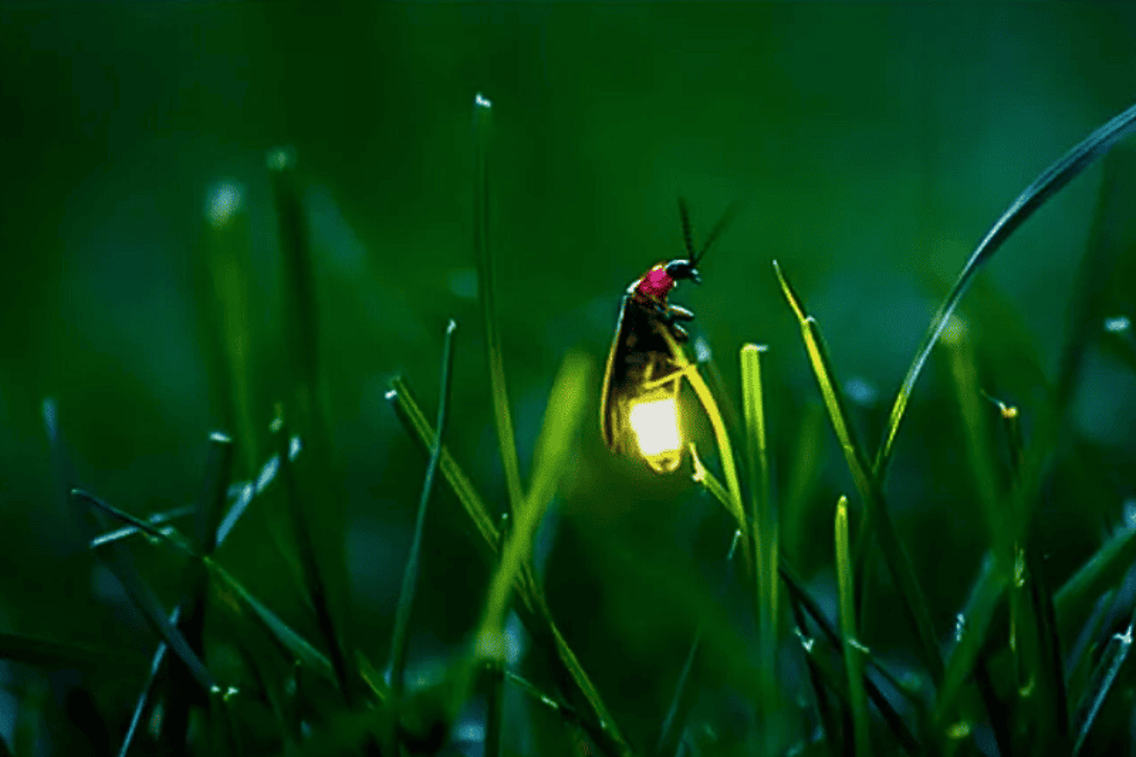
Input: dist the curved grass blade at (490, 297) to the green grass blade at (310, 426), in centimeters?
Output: roughly 1.4 centimeters
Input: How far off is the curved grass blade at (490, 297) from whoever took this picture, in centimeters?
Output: Roughly 11.1 centimeters.
